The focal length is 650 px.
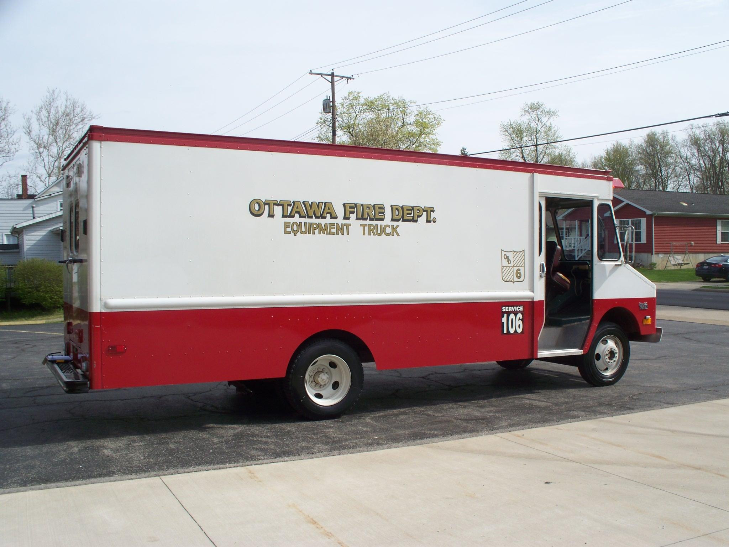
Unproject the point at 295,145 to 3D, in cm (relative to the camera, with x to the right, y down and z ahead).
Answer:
(-71, -132, 673)

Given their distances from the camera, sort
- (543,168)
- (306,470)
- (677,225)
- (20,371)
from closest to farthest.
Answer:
(306,470), (543,168), (20,371), (677,225)

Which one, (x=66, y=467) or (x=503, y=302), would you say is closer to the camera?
(x=66, y=467)

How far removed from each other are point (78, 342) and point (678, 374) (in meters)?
8.57

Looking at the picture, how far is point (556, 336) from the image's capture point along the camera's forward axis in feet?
29.0

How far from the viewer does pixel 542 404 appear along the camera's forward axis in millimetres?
8062

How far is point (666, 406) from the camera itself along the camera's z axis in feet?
26.1

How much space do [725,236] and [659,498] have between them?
157 feet

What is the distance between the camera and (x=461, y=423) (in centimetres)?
703

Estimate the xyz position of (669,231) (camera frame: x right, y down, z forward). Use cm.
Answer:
(2049, -284, 4394)

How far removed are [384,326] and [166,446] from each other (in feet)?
8.29

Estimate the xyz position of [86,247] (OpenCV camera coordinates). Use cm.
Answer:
(-259, -24, 609)

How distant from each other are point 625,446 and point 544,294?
8.32ft

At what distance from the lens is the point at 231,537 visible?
4066mm

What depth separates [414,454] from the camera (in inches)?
231

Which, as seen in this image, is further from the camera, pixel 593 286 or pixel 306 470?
pixel 593 286

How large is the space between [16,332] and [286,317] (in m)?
12.6

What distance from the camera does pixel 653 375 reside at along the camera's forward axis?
395 inches

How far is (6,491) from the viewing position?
15.7ft

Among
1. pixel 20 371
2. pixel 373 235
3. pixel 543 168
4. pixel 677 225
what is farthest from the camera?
pixel 677 225

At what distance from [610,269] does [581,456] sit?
147 inches

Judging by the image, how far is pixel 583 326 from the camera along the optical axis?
8.85 meters
